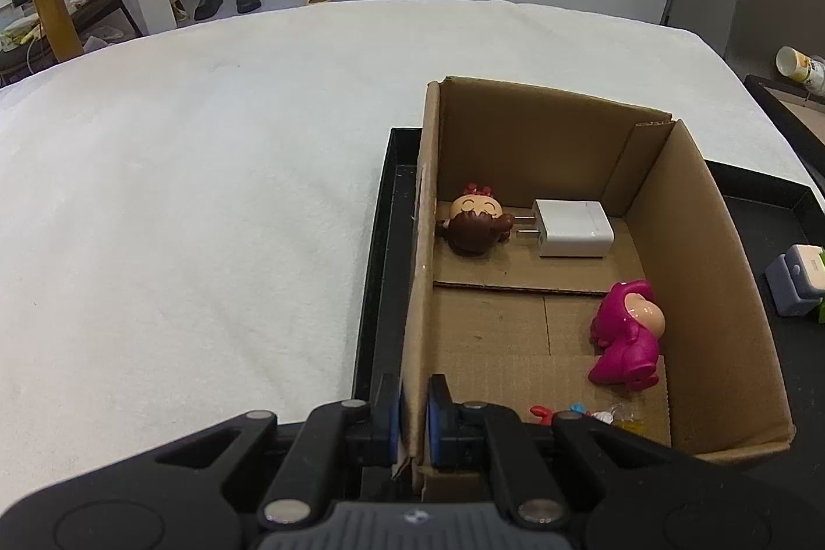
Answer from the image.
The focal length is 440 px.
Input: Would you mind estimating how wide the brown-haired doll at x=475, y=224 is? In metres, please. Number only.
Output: 0.038
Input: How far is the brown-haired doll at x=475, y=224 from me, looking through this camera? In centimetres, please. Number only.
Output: 24.4
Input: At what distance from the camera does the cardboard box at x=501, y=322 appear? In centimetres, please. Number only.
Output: 23.8
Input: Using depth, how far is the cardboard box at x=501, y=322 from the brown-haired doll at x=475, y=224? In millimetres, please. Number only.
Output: 57
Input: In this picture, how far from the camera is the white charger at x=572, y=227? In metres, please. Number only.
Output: 0.249
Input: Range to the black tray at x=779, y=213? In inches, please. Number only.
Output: 12.0
